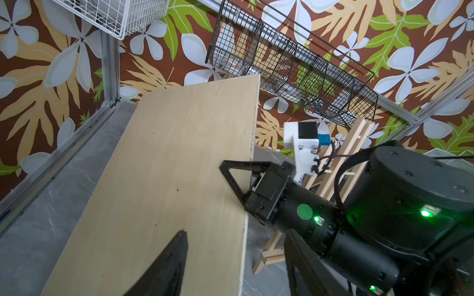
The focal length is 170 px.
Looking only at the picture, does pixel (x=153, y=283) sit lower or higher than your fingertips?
lower
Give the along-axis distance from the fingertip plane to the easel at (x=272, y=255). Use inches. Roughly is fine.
around 6 in
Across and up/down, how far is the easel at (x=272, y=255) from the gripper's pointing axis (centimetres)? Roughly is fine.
8 cm right / 28 cm down
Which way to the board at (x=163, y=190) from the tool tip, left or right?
left
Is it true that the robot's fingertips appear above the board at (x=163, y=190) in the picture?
no
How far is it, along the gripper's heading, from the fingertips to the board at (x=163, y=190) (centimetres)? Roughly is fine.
around 14 cm
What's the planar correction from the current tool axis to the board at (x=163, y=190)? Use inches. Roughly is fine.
5 in left / 4 in down
